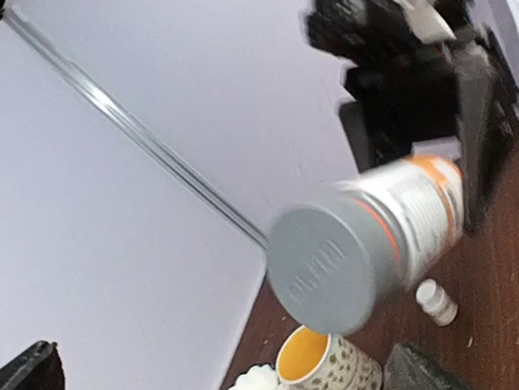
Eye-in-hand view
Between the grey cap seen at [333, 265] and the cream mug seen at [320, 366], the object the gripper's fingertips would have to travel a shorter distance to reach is the grey cap.
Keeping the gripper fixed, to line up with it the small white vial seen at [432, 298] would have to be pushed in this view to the left.
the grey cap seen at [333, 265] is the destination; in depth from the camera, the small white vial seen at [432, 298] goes closer
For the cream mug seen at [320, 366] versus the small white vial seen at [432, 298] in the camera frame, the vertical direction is down.
